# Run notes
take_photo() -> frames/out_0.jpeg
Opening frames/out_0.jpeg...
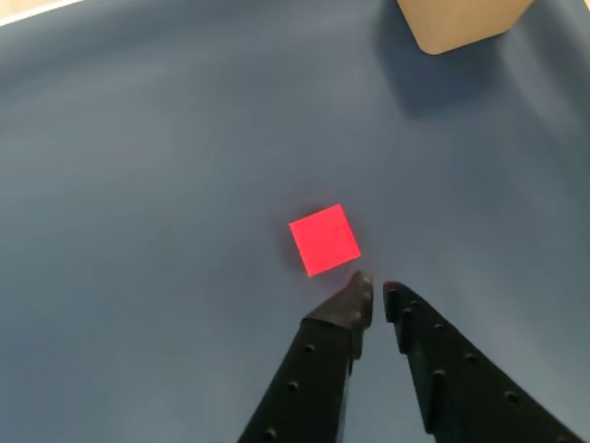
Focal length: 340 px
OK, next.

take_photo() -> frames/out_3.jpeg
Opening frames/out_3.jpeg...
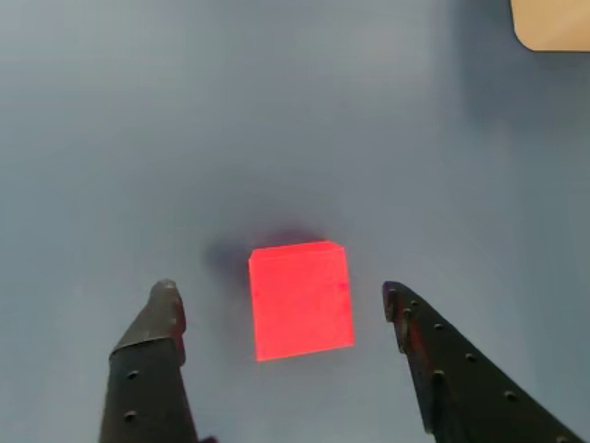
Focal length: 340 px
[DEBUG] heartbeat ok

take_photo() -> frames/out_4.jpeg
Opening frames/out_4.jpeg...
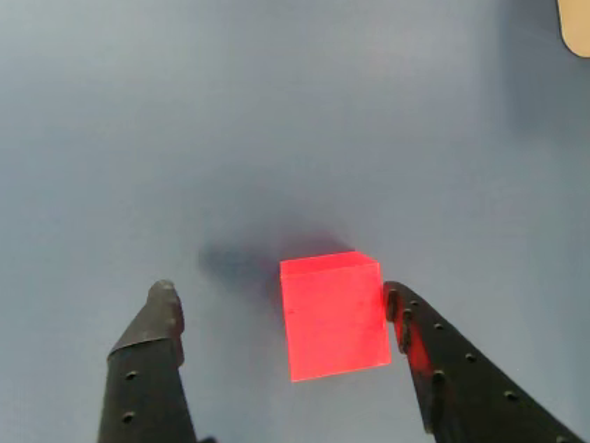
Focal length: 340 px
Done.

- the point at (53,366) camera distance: 6.4 inches
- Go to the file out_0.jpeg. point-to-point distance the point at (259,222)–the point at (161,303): 2.8 inches
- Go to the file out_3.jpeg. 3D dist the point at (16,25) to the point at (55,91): 1.3 inches
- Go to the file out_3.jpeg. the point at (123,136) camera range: 6.4 inches
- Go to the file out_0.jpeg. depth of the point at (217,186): 8.5 inches
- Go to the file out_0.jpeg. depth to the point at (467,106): 8.4 inches
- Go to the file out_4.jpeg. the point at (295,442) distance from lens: 6.7 inches
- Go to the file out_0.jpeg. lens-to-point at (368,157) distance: 8.4 inches
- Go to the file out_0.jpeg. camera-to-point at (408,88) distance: 8.5 inches
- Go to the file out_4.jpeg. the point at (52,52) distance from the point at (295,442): 8.0 inches
